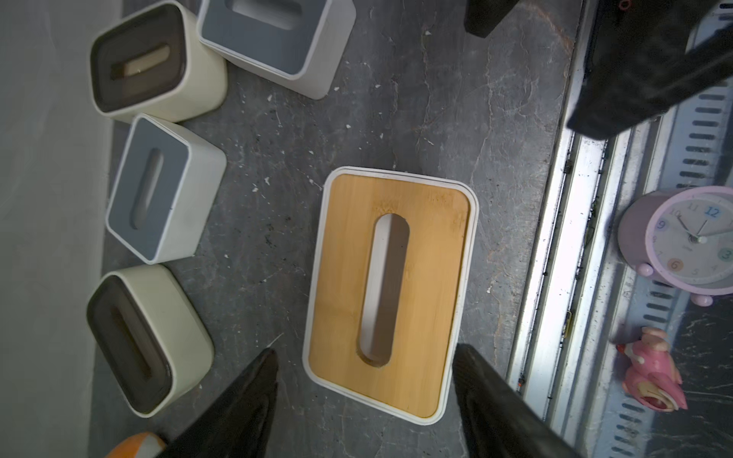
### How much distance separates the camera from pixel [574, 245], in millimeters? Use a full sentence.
From the lens, pixel [574, 245] is about 269 millimeters away.

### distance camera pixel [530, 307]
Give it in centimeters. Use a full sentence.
Measured from the camera, pixel [530, 307] is 28.3 centimeters away.

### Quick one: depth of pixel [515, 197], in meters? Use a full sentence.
The z-distance from the camera to pixel [515, 197] is 0.285 meters.

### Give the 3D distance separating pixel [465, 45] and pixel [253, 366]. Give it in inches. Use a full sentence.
As the crow flies, pixel [465, 45] to pixel [253, 366] is 13.9 inches.

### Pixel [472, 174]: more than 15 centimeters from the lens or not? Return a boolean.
True

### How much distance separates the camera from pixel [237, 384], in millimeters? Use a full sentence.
The depth of pixel [237, 384] is 73 millimeters.

